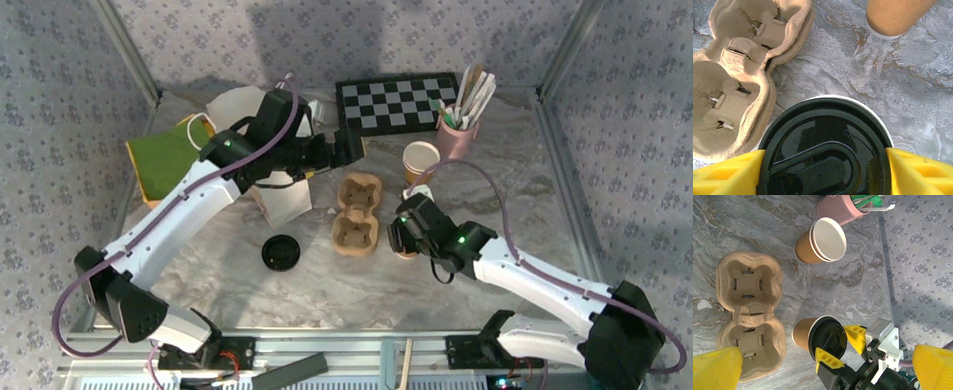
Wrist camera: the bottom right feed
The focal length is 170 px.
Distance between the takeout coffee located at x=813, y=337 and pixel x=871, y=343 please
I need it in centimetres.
approximately 11.7cm
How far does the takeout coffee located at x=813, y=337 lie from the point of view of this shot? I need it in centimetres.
approximately 30.7cm
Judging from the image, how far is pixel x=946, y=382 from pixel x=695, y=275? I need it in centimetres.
approximately 35.0cm
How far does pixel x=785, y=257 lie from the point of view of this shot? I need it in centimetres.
approximately 39.4cm
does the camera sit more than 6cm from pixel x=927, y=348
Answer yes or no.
yes
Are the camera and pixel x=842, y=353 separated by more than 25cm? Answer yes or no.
yes
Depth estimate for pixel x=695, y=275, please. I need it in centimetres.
approximately 28.6cm
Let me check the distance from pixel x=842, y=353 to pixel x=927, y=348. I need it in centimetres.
approximately 25.9cm
